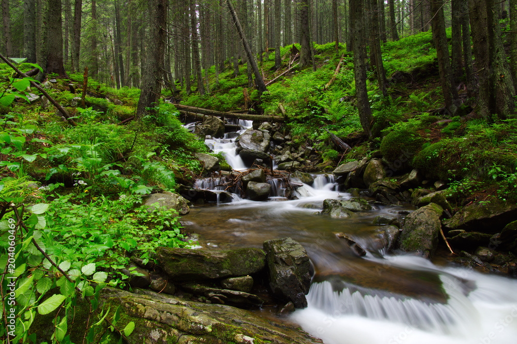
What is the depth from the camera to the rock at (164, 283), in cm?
300.2
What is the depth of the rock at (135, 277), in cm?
280.7
